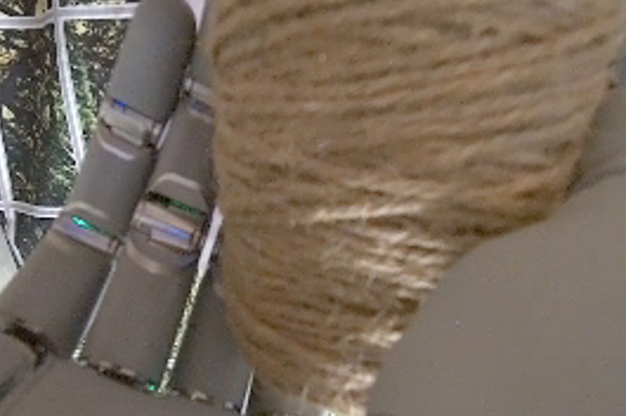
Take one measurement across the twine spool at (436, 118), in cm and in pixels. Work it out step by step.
True size ≈ 5.0 cm
Endpoints: (218, 118), (589, 118)
Size in pixels = 589 − 218 = 371 px
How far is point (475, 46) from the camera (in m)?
0.062
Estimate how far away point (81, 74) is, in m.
0.569
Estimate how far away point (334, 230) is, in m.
0.073
